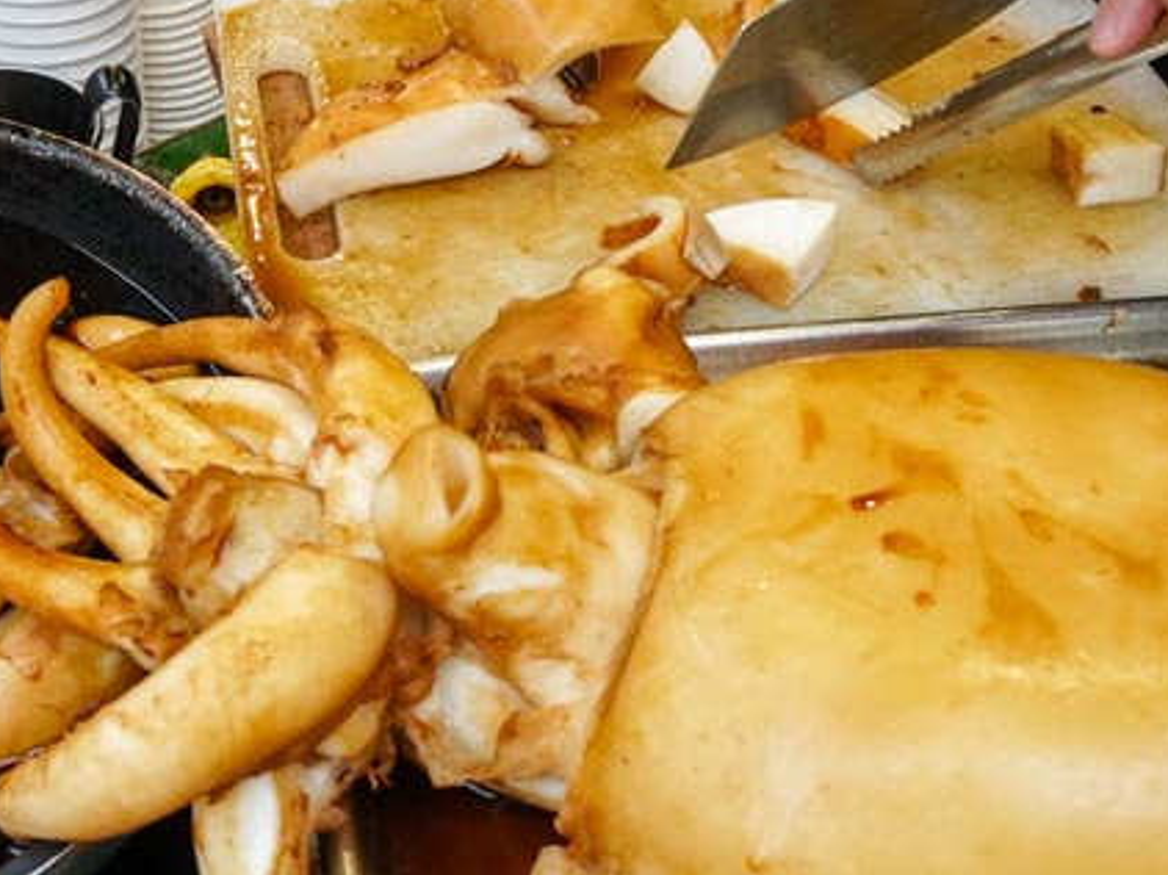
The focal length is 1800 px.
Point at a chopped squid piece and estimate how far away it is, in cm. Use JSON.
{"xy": [411, 134], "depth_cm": 69.7}
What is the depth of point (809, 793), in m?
0.39
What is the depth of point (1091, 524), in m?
0.41
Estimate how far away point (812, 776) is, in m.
0.39
